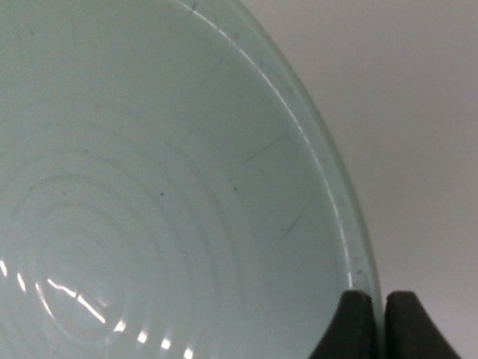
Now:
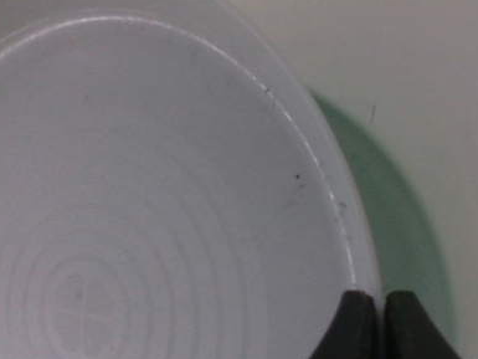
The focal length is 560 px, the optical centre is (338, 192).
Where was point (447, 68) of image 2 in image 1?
[335, 21]
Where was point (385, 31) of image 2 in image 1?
out of view
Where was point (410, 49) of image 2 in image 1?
[306, 6]
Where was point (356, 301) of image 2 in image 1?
on the gripper
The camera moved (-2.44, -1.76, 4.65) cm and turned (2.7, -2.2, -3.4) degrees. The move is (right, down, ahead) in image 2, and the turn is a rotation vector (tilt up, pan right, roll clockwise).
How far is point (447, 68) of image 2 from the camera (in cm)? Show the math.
In image 1: (335, 21)
Lens distortion: small
With the camera's turn undone = (335, 21) rotated by (-2.7, 2.2, 3.4) degrees = (366, 50)
Shift in x = 366 − 447 = -81 px
Pixels from centre = 366 − 338 = 28 px
Depth = (focal length × move right − pixels from centre × move ahead) / shift = (560 × (-2.44) − 28 × 4.65) / (-81) = (-1366.4 − 130.2) / (-81) = -1496.6 / (-81) = 18.5 cm
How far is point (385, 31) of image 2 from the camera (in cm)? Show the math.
In image 1: out of view, so can't triangulate
Depth ≈ 19.3 cm
